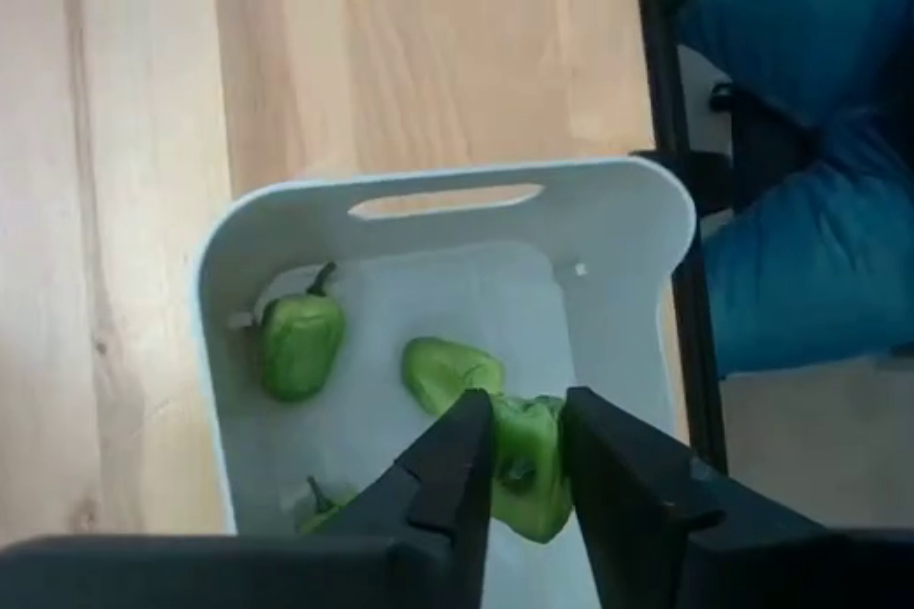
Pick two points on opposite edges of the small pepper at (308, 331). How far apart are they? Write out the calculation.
True size: about 2.8 cm
Edge pixels: (258, 331), (344, 331)
Size in the image = 344 - 258 = 86 px
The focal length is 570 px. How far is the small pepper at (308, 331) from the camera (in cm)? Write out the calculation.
Distance from the camera = focal length * true size / size in the image = 570 * 2.8 / 86 = 18.6 cm
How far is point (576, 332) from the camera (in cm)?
22.6
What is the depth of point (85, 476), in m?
0.18
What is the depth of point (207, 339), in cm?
12.8
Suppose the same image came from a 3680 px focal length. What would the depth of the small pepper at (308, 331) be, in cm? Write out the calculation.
Distance from the camera = focal length * true size / size in the image = 3680 * 2.8 / 86 = 119.8 cm
